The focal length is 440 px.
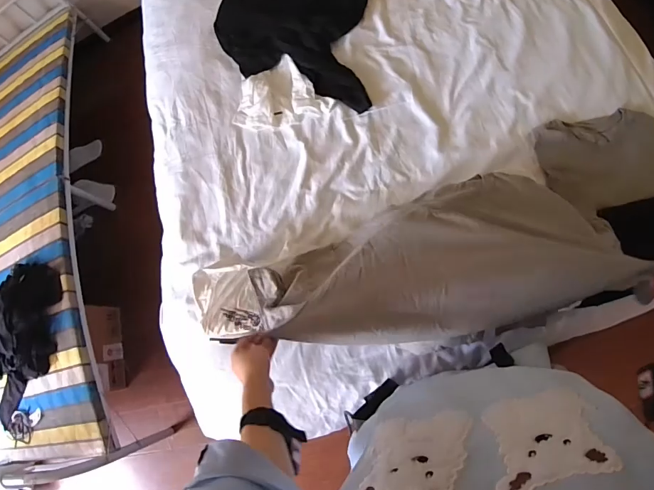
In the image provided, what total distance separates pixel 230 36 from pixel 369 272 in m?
0.68

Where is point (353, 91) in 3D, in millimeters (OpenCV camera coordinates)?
(53, -323, 881)

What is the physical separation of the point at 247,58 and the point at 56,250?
844 millimetres

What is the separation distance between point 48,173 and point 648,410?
65.10 inches

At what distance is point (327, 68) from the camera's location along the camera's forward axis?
0.89m

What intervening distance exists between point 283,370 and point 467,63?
0.74 m

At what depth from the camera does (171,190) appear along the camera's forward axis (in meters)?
0.93

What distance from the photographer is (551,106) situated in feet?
2.57

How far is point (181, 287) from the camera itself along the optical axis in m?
0.87

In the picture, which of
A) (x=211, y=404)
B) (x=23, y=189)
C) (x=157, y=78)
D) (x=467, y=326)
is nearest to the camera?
(x=467, y=326)

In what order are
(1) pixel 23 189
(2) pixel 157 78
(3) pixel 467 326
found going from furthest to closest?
(1) pixel 23 189
(2) pixel 157 78
(3) pixel 467 326

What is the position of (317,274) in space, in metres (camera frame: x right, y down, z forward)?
(-0.017, 0.050, 0.747)

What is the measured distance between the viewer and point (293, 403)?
0.77m

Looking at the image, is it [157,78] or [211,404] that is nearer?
[211,404]

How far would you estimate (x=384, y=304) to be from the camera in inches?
24.66

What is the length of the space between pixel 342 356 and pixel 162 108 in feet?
2.36

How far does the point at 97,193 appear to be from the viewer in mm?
1513

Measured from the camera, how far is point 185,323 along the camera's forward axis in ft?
2.79

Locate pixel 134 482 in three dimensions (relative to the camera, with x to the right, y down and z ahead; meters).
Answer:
(-0.914, 1.096, 1.667)

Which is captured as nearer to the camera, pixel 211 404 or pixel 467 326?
pixel 467 326

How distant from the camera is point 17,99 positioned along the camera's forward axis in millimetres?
1325

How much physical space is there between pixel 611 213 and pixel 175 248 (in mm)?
1182

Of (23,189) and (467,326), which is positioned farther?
(23,189)
